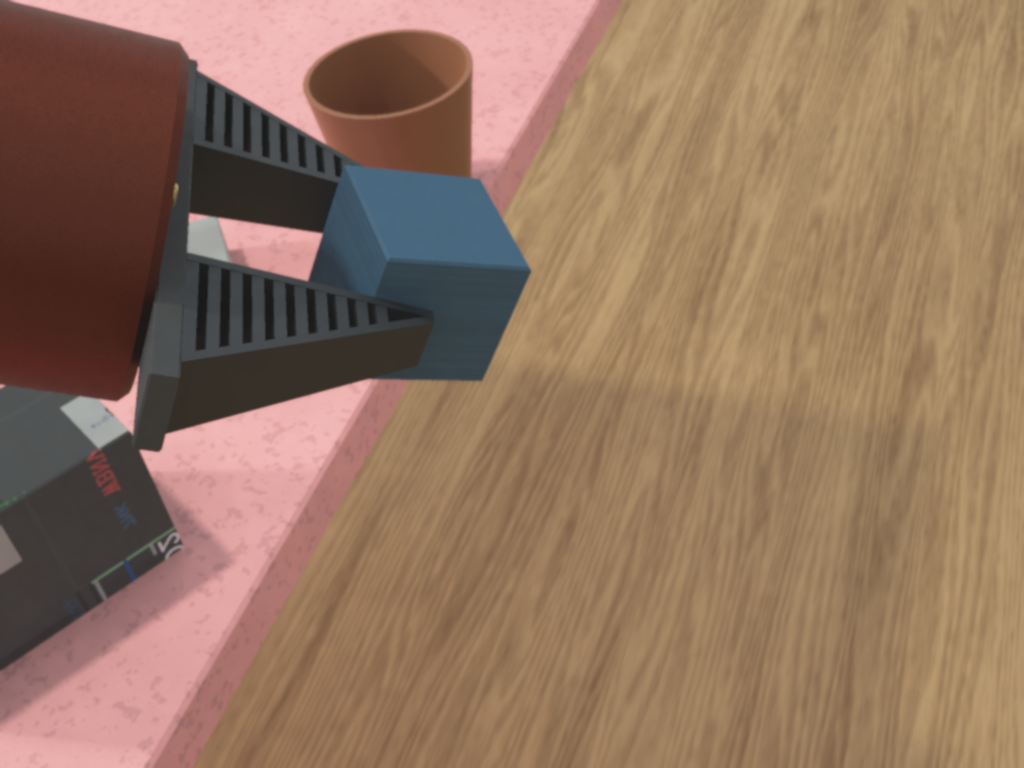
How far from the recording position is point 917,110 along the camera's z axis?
1.962 m

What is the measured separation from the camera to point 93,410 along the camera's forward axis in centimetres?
50.7

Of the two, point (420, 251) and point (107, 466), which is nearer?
point (420, 251)

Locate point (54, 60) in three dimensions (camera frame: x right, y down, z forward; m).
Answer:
(-0.093, -0.066, 0.258)

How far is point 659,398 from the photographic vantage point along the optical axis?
5.165 feet

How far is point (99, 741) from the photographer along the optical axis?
1.578 feet

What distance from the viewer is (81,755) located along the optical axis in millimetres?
477

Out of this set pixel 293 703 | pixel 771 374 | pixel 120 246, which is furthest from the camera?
pixel 771 374

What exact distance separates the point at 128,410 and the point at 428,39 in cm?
24.6

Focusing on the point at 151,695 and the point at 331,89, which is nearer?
the point at 151,695

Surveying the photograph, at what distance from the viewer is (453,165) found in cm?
65.3

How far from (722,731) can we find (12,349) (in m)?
1.075

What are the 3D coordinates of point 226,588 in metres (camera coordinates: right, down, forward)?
(-0.118, 0.085, 0.528)

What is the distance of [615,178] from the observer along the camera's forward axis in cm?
192.4

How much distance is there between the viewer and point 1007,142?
73.82 inches

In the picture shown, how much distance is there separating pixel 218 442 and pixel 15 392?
0.100 metres

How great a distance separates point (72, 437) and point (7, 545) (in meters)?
0.047

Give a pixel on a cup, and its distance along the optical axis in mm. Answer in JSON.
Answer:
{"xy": [394, 87], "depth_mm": 690}
